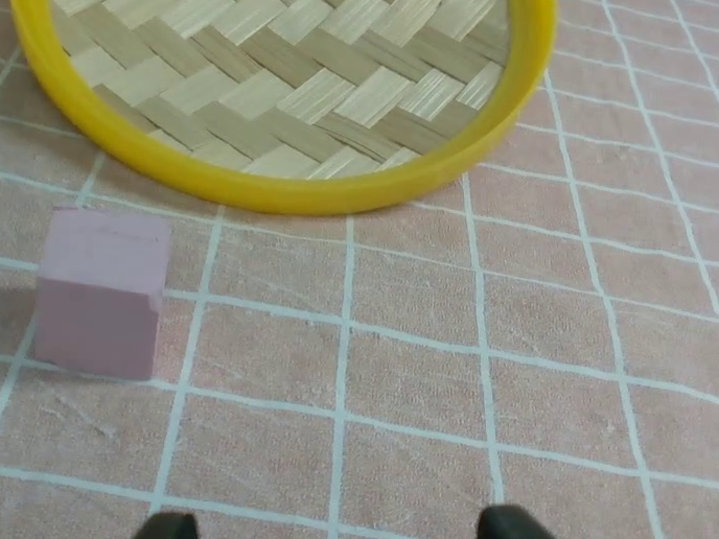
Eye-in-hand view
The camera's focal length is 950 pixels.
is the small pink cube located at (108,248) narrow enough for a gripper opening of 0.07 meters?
yes
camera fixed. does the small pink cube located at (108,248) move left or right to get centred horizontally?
right
